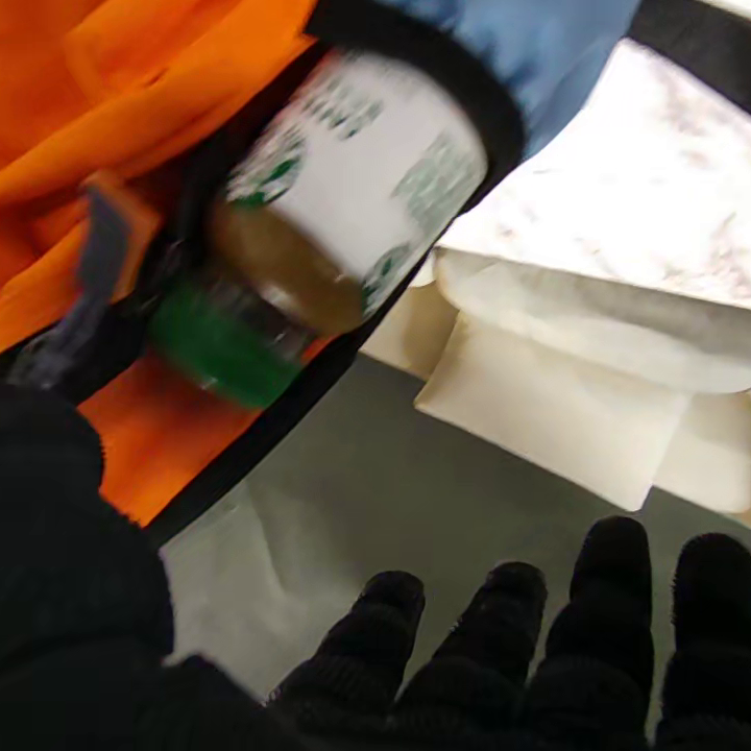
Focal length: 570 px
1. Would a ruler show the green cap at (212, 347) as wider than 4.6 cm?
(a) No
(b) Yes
a
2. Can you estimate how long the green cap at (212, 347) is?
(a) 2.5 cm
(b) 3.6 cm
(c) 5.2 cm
b
